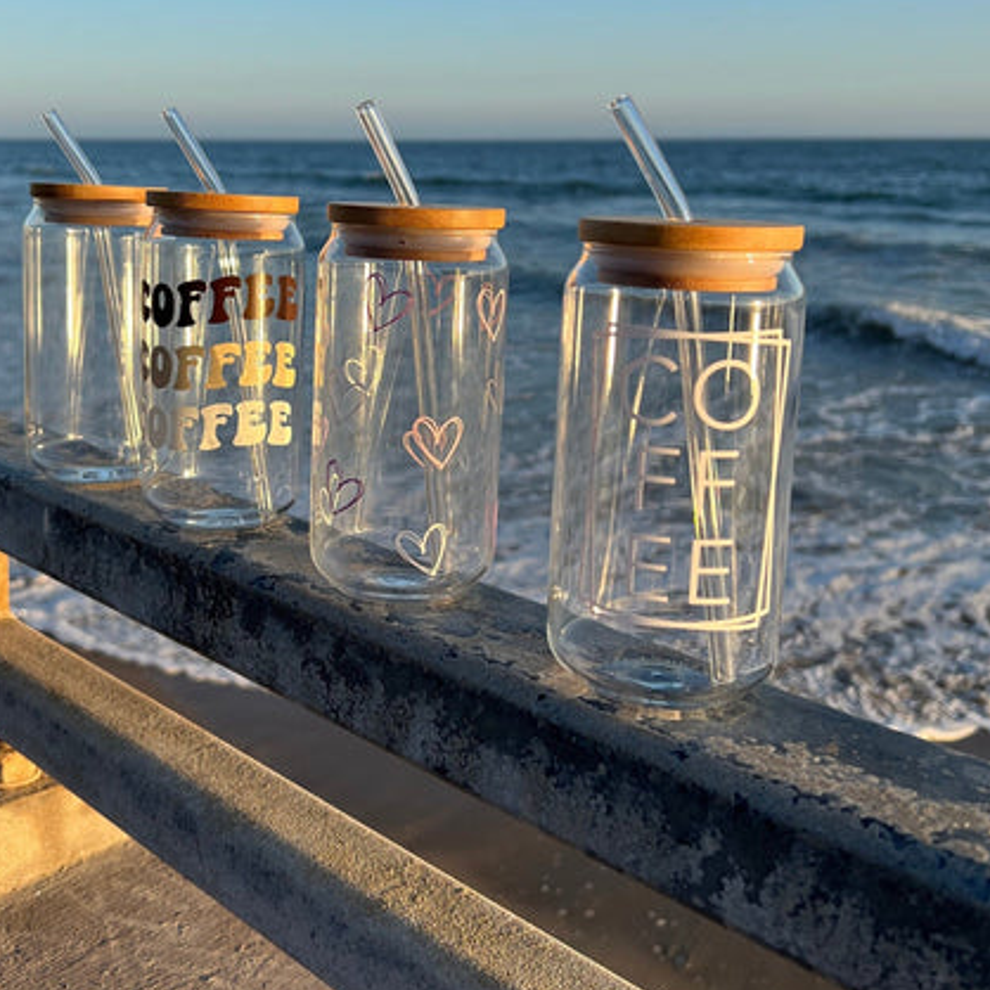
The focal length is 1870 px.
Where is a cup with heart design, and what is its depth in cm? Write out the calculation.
Position in the image: (406, 399)
Edge pixels: (396, 598), (415, 209)
Apparent span = √((415 - 396)² + (598 - 209)²) = 389 px
Real span ≈ 14.0 cm
Depth = focal length × real span / apparent span = 1870 × 14.0 / 389 = 67.3 cm
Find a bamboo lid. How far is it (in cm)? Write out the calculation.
Position in the image: (690, 252)
Edge pixels: (579, 235), (799, 249)
Apparent span = √((799 - 579)² + (249 - 235)²) = 220 px
Real span ≈ 6.7 cm
Depth = focal length × real span / apparent span = 1870 × 6.7 / 220 = 57.0 cm
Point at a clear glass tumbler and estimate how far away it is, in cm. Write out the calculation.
Position in the image: (676, 458)
Edge pixels: (657, 704), (695, 221)
Apparent span = √((695 - 657)² + (704 - 221)²) = 484 px
Real span ≈ 15.4 cm
Depth = focal length × real span / apparent span = 1870 × 15.4 / 484 = 59.5 cm
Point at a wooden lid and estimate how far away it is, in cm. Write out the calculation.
Position in the image: (692, 233)
Edge pixels: (579, 228), (804, 240)
Apparent span = √((804 - 579)² + (240 - 228)²) = 225 px
Real span ≈ 6.8 cm
Depth = focal length × real span / apparent span = 1870 × 6.8 / 225 = 56.5 cm
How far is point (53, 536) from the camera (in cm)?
81.3
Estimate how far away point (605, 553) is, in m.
0.613
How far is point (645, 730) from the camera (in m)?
0.564
